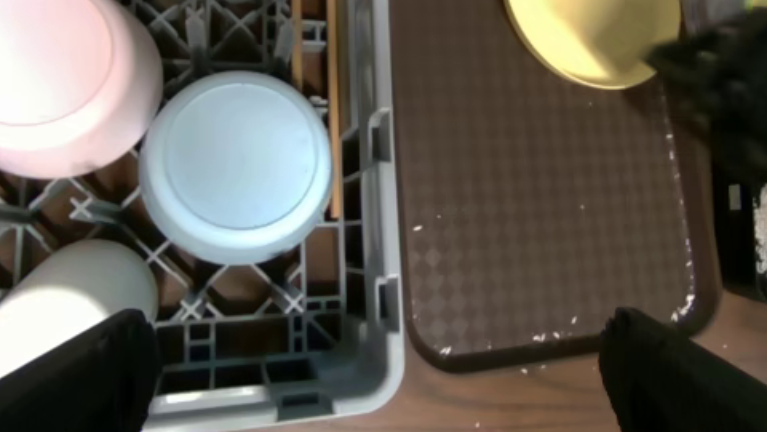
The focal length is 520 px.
Q1. How far is the cup at (40,71) from the end effector fingertips? Report lengths in inches. No need to be exact.
A1. 10 inches from the fingertips.

